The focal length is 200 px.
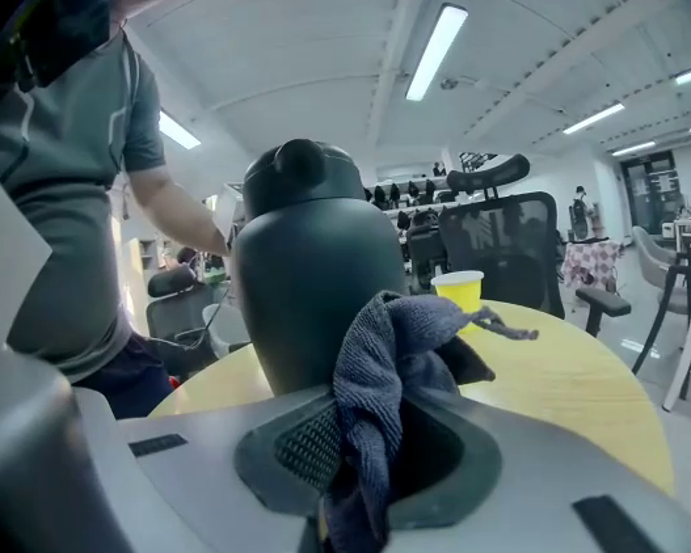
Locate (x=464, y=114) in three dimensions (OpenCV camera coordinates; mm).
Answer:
(1863, -2727, 2394)

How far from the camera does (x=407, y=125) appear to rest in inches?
106.91

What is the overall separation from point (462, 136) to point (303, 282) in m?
4.669

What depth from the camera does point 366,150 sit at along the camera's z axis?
325.9cm

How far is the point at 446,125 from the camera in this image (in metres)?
2.720

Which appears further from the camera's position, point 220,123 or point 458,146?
point 458,146

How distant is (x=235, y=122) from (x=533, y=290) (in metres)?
3.389

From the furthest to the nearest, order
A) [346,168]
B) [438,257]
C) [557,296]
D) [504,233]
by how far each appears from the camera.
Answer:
[438,257]
[504,233]
[557,296]
[346,168]

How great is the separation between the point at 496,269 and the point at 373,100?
278.6 centimetres

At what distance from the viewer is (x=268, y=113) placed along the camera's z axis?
2.128m

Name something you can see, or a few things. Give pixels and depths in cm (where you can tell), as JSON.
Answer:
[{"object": "yellow cup", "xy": [459, 290], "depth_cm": 23.1}, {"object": "cloth", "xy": [380, 374]}, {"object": "kettle", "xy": [316, 270]}]

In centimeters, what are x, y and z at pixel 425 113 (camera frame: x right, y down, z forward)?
(114.9, -255.7, 242.2)

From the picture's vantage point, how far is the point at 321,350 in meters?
0.118

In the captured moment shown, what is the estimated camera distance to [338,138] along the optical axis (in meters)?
3.012

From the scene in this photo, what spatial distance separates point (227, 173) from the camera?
303.5cm

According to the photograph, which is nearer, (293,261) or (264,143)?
(293,261)

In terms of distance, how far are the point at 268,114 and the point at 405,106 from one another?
1888mm

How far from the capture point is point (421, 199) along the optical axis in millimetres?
2795
